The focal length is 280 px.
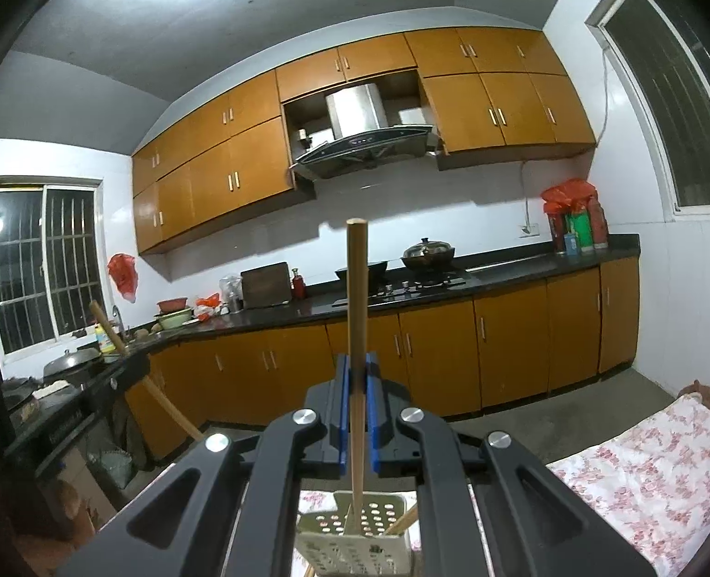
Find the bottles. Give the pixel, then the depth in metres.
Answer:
(575, 226), 1.438 metres

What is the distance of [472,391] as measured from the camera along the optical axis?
138.3 centimetres

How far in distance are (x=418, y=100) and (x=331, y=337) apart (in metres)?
1.759

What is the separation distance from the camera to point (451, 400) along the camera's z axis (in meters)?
1.413

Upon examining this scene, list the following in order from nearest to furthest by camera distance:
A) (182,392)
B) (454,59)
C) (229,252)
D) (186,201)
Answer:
(454,59), (182,392), (186,201), (229,252)

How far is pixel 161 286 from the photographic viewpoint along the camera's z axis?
7.330ft

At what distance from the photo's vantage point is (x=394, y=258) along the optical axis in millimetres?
1922

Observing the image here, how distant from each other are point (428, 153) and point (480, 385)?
5.020 feet

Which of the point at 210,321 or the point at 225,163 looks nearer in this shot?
the point at 225,163

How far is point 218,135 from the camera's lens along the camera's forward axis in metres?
1.654

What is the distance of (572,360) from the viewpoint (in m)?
1.229

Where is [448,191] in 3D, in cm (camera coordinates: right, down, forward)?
(63.7, -67.0, 179.0)

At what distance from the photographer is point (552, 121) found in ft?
4.016

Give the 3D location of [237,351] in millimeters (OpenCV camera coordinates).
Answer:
(-722, 389, 1612)

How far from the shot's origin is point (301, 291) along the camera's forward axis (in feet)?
6.610

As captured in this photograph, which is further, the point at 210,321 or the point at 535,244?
the point at 210,321

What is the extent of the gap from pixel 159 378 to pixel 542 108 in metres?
3.034

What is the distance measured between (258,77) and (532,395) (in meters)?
2.743
